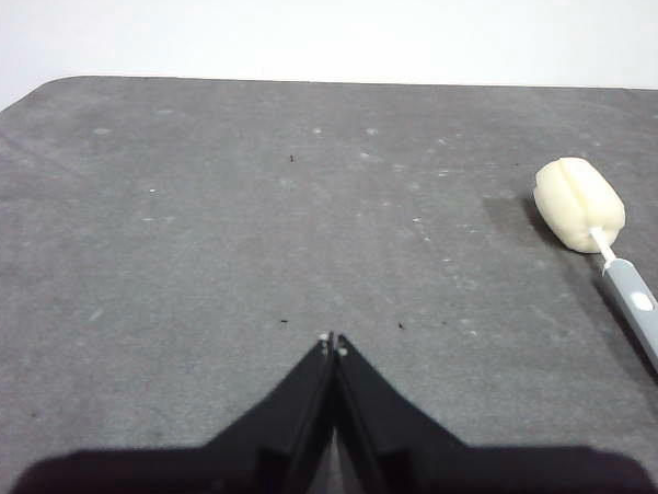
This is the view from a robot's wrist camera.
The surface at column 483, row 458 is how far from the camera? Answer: 2.2 in.
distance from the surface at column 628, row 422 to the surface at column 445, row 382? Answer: 3.7 in.
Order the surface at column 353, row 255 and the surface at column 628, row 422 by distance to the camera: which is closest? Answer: The surface at column 628, row 422.
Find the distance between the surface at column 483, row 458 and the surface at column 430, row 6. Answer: 28.2 in.
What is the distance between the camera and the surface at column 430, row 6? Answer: 26.4 in.
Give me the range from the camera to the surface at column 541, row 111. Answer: 25.6 in.
